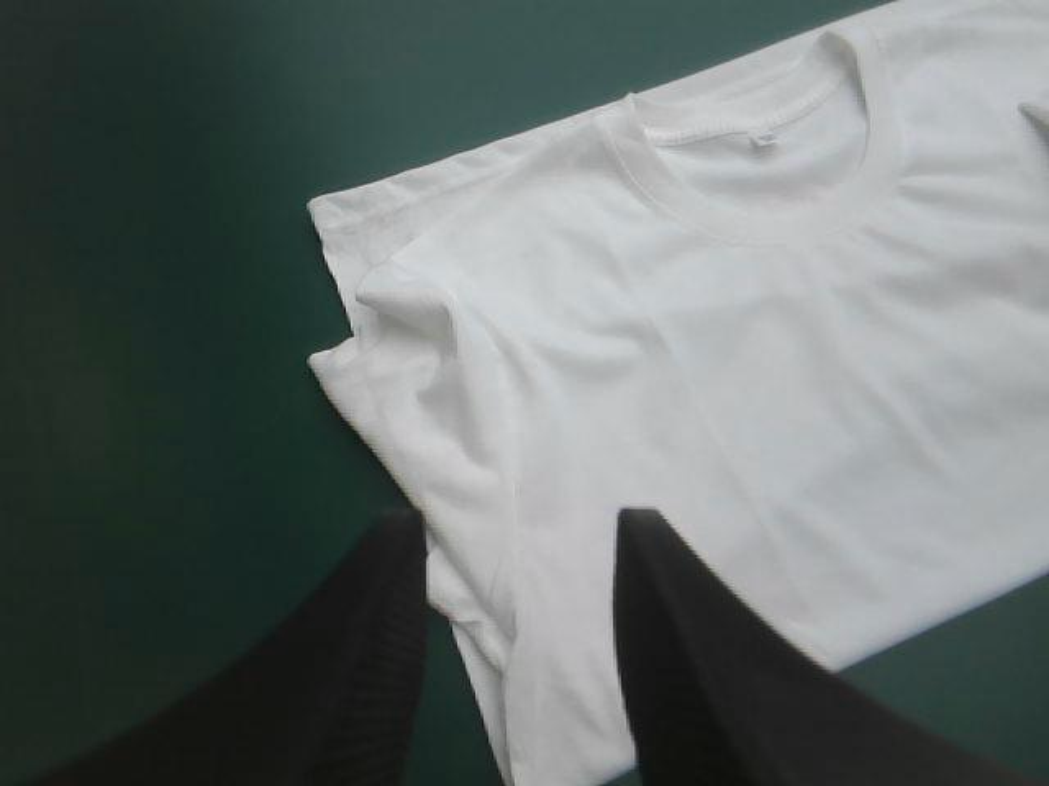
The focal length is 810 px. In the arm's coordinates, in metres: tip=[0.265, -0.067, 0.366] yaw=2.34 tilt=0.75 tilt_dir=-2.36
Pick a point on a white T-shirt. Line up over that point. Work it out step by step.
White T-shirt: pixel (738, 302)
Going straight down, the gripper lands at: (539, 645)
Error right in the picture ≈ 0.115 m
Error up in the picture ≈ 0.172 m
Picture right, in the arm's axes = (cos(yaw), sin(yaw)) = (cos(2.34), sin(2.34)) = (-0.696, 0.718)
Picture up, in the arm's axes = (-sin(yaw), cos(yaw)) = (-0.718, -0.696)
Move = error right × picture right + error up × picture up = 0.115 × (-0.696, 0.718) + 0.172 × (-0.718, -0.696) = (-0.204, -0.037) m
New position = tip + move = (0.265, -0.067) + (-0.204, -0.037) = (0.061, -0.104) m
Distance to move = √((-0.204)² + (-0.037)²) = 0.207 m
Lined up to begin with (within 0.02 m)? 0.207 ≥ 0.02, so no
